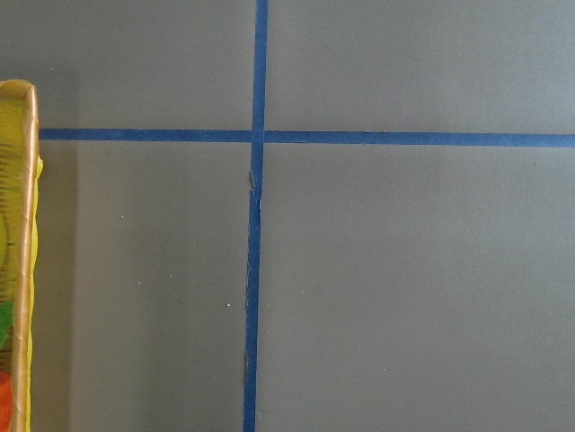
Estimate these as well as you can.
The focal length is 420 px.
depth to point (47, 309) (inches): 13.8
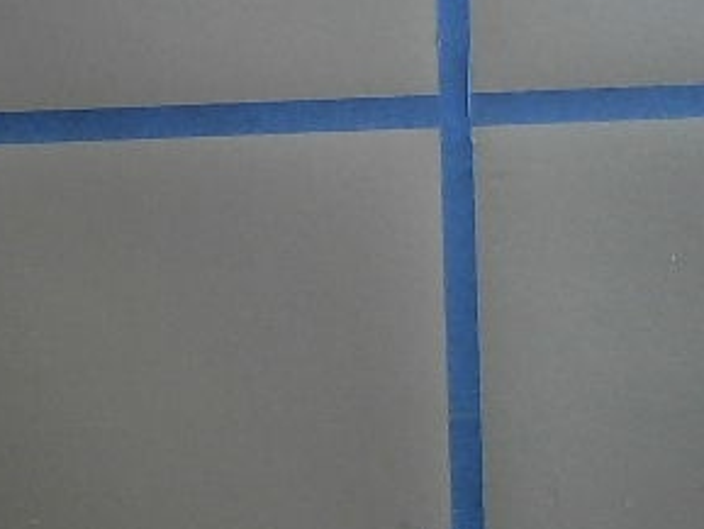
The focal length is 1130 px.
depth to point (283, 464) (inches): 13.6
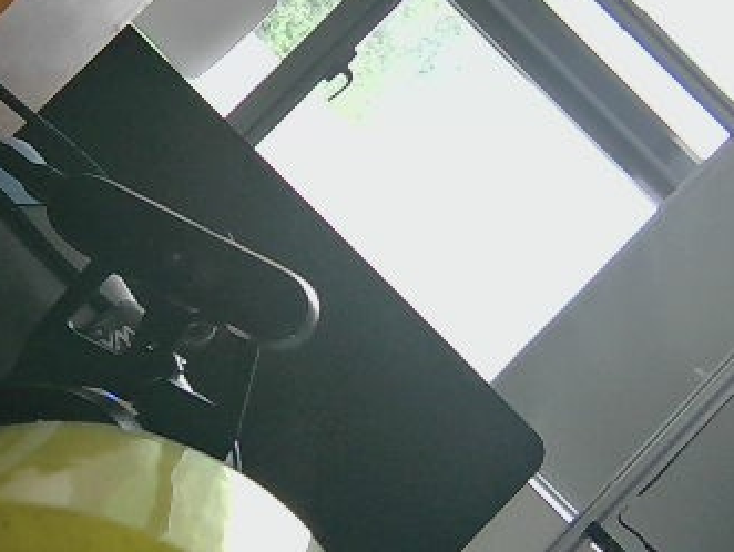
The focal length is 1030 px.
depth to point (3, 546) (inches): 4.3
